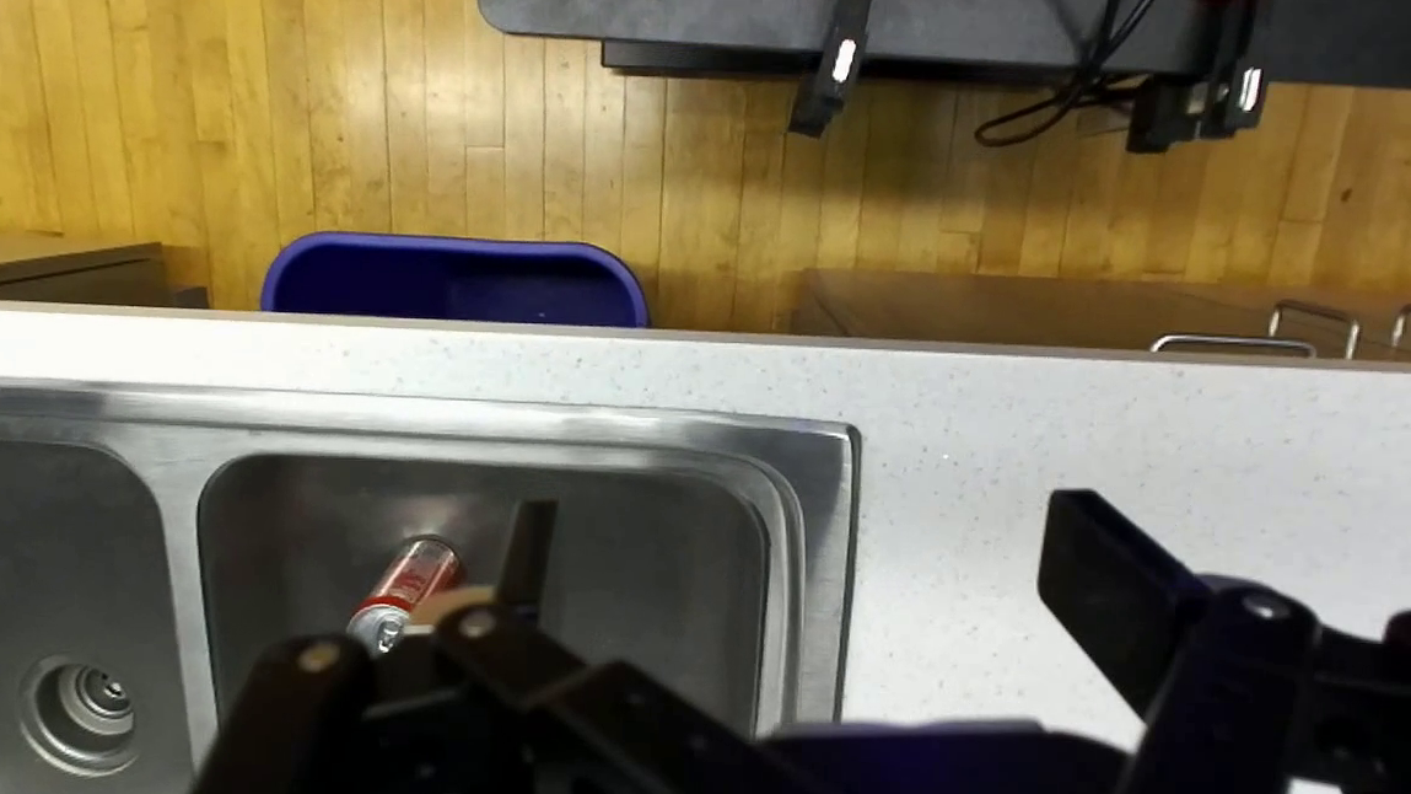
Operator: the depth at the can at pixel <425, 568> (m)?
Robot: 0.682
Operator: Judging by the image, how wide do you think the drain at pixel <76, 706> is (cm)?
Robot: 8.8
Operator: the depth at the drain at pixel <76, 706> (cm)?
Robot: 73.6
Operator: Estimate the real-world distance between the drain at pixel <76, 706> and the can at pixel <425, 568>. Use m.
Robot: 0.324
